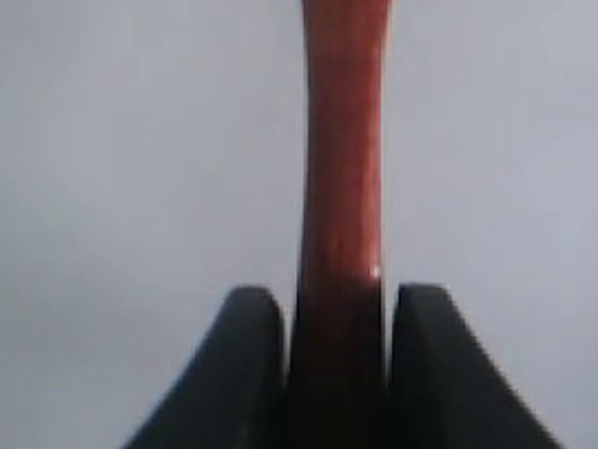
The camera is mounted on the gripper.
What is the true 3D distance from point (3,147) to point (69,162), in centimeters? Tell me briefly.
The straight-line distance between point (3,147) and point (69,162) is 0.9 centimeters.
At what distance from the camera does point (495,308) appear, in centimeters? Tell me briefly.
Seen from the camera, point (495,308) lies at a depth of 15.2 centimeters.
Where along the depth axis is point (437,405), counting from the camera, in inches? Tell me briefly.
The distance from the camera to point (437,405) is 3.7 inches.
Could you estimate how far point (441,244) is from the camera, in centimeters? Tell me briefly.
Point (441,244) is at a depth of 15.2 centimeters.
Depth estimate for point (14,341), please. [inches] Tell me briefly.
Along the camera's viewing axis, point (14,341) is 5.9 inches out.
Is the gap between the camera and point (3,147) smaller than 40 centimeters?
yep
